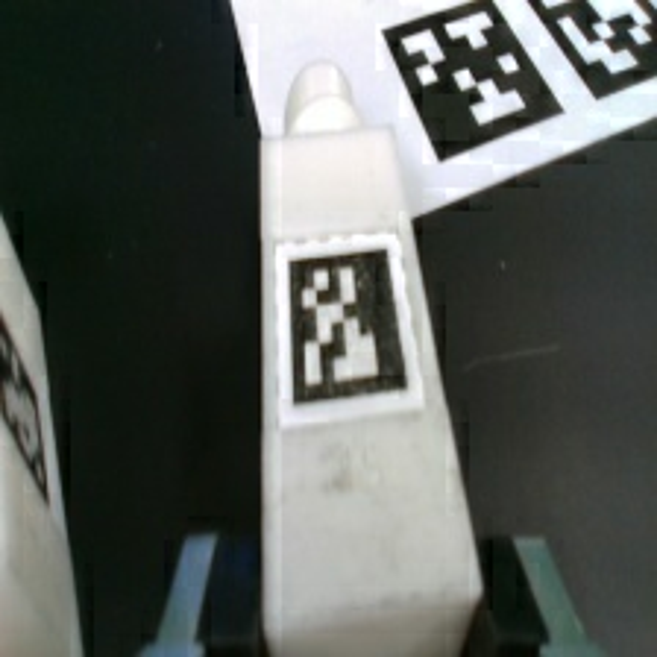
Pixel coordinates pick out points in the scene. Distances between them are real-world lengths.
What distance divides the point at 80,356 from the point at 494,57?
0.144 m

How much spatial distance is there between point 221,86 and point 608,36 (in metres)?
0.143

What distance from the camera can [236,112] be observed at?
153 mm

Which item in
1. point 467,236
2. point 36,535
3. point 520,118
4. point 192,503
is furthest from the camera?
point 520,118

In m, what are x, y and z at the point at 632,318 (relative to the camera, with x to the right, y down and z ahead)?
(0.079, -0.001, 0.122)

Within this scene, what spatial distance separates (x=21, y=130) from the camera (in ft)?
0.490

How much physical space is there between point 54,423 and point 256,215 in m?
0.059

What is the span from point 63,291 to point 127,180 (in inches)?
1.09

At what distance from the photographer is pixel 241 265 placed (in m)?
0.127

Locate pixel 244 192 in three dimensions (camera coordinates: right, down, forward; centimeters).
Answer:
(-2.6, -2.2, 13.9)

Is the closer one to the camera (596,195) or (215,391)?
(215,391)

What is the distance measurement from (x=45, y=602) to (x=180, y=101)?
10.5cm

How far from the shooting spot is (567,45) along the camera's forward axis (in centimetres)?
17.1

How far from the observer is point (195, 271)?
12.6 cm

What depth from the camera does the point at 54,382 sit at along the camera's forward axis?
11.2cm

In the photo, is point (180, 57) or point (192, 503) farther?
point (180, 57)

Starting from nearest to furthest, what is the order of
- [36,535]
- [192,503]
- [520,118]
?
[36,535] → [192,503] → [520,118]

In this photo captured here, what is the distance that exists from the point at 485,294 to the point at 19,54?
16.7cm

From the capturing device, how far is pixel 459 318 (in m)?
0.121

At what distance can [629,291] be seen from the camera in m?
0.126

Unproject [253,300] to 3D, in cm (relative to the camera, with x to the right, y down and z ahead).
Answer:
(-2.1, -0.3, 12.2)

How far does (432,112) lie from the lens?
155 millimetres

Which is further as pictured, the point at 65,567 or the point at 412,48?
the point at 412,48
